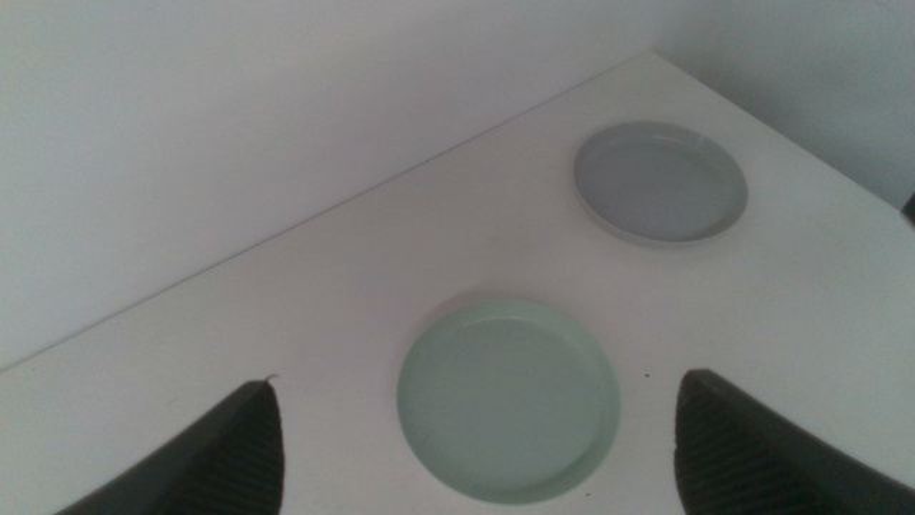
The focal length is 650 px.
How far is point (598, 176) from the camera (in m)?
0.742
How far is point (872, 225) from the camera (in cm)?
69.5
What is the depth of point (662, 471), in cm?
52.9
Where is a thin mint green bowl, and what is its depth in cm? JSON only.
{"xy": [506, 386], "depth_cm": 57.3}
